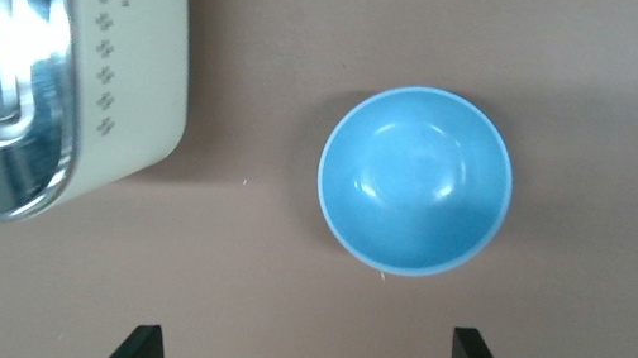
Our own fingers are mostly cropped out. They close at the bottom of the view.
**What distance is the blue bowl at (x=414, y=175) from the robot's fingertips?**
23.0 cm.

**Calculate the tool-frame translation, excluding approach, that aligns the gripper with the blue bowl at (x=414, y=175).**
6.8 cm right, then 4.0 cm up.

